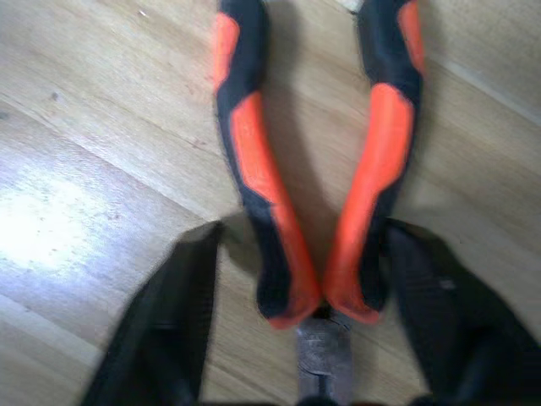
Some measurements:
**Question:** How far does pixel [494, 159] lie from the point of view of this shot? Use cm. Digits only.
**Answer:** 11

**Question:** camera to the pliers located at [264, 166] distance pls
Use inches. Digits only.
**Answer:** 4

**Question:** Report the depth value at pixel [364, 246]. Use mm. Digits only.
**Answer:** 93

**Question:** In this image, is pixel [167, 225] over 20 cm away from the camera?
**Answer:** No

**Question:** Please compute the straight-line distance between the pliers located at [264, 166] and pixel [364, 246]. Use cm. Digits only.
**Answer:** 4

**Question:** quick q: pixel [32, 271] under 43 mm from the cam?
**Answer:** No

